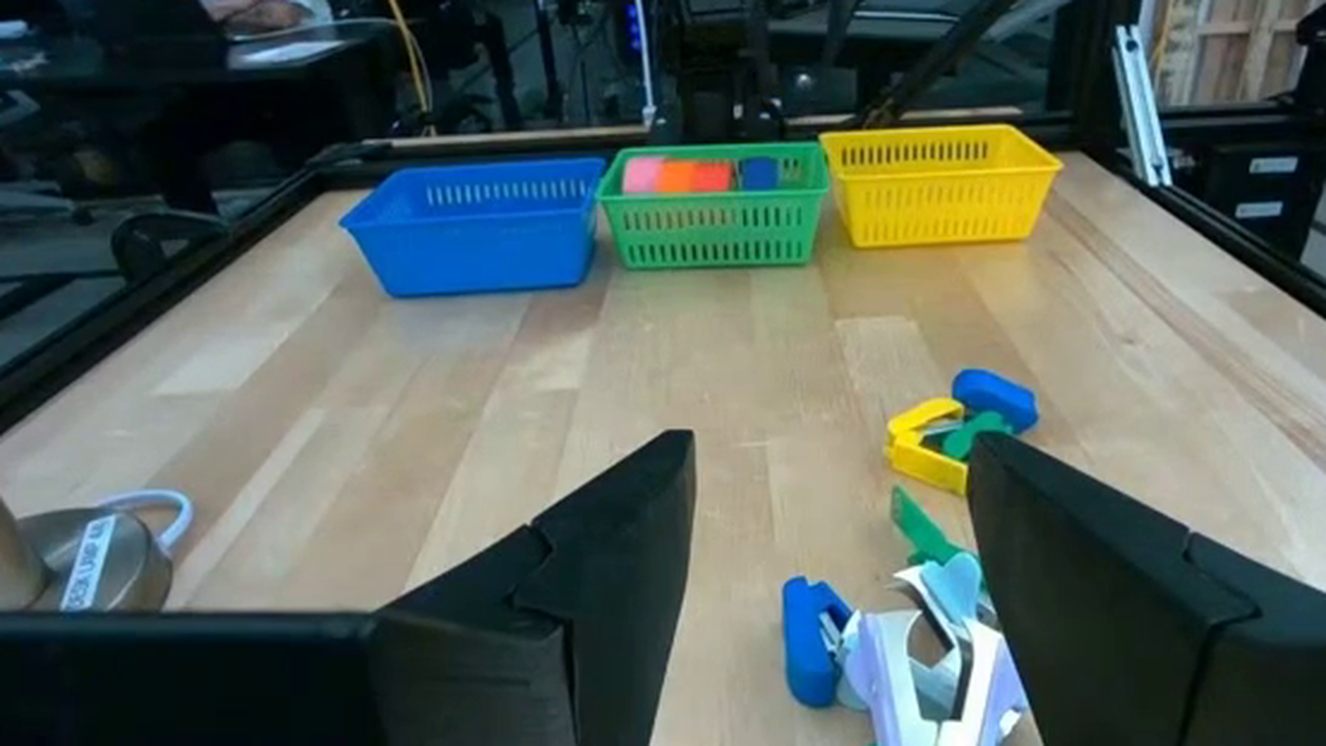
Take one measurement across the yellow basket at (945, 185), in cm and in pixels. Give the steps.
Physical size ≈ 14.4 cm
Edge pixels: (838, 190), (1051, 180)
Apparent size = √((1051 − 838)² + (190 − 180)²) = 213 px
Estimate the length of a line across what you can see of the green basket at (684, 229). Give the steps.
Physical size ≈ 13.8 cm
Edge pixels: (605, 209), (821, 202)
Apparent size = √((821 − 605)² + (209 − 202)²) = 216 px
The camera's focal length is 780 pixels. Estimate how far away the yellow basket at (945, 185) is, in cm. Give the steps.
Depth = focal length × physical size ÷ apparent size = 780 × 14.4 ÷ 213 = 52.7 cm
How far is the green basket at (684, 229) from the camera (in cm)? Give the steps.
Depth = focal length × physical size ÷ apparent size = 780 × 13.8 ÷ 216 = 49.8 cm
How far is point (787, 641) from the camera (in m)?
0.245
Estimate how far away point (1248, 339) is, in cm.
41.8
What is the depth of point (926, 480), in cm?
33.0
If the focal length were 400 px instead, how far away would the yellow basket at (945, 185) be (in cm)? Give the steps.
Depth = focal length × physical size ÷ apparent size = 400 × 14.4 ÷ 213 = 27.0 cm
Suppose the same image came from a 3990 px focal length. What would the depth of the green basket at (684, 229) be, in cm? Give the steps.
Depth = focal length × physical size ÷ apparent size = 3990 × 13.8 ÷ 216 = 254.9 cm
